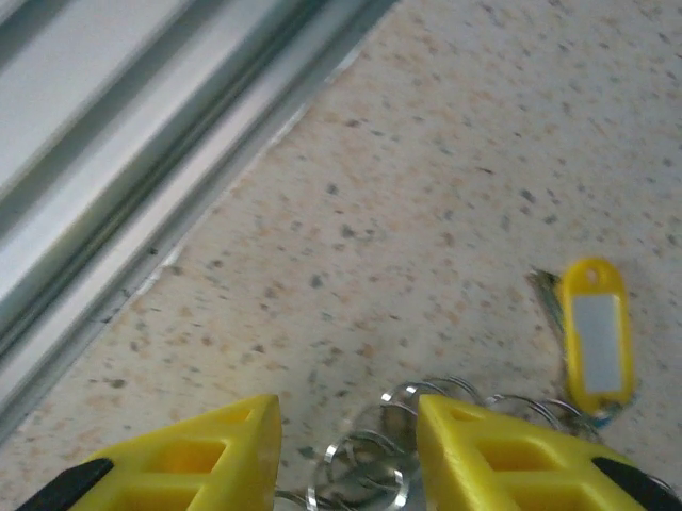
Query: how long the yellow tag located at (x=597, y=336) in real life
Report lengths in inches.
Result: About 1.8 inches
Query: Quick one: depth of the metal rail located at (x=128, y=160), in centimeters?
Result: About 11.2 centimeters
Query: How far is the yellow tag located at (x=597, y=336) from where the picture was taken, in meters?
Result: About 0.130 meters
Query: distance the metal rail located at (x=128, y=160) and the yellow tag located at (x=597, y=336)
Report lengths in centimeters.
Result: About 14.8 centimeters
